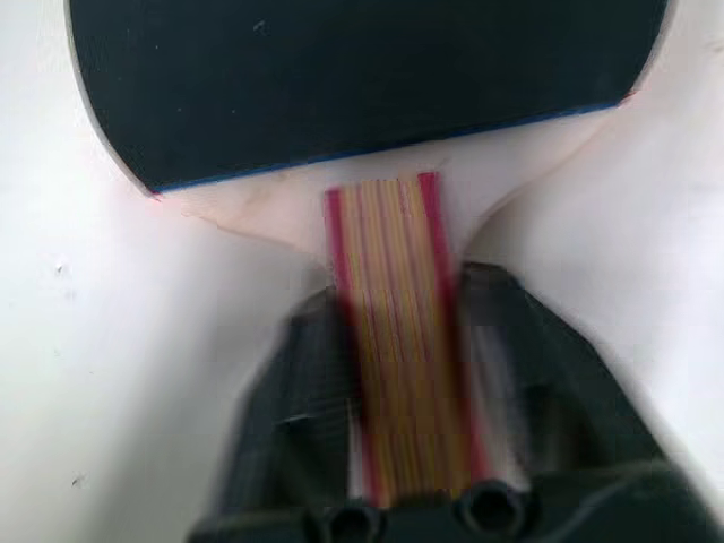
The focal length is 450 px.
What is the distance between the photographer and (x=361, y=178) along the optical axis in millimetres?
97

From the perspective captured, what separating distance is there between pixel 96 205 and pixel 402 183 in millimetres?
81

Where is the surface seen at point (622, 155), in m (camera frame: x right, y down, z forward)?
(0.064, -0.028, 0.106)

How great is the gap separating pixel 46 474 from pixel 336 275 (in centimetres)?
9.0

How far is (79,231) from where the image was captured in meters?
0.116

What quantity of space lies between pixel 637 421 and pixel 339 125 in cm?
8.1

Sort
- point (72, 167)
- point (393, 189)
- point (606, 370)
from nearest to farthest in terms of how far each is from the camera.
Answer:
point (606, 370) < point (393, 189) < point (72, 167)

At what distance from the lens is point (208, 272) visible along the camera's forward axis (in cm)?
11.2

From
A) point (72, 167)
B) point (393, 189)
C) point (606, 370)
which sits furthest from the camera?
point (72, 167)

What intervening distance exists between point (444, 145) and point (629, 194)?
0.153 feet

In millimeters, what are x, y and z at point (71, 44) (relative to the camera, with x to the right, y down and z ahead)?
(-74, -59, 115)

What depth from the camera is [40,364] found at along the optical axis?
0.113 metres

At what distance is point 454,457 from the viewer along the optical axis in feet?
0.269

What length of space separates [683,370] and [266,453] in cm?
9.5

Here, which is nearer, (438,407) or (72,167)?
(438,407)

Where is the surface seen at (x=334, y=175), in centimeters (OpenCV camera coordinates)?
(-0.5, -2.1, 9.7)

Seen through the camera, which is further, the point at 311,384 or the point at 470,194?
the point at 470,194

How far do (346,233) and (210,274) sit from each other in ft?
0.137

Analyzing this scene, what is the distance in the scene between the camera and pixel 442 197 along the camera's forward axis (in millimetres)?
95

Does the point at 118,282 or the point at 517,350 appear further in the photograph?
the point at 118,282

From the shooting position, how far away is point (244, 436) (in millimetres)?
63

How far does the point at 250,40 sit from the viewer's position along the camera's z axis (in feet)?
0.330

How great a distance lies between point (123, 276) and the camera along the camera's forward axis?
0.374 ft
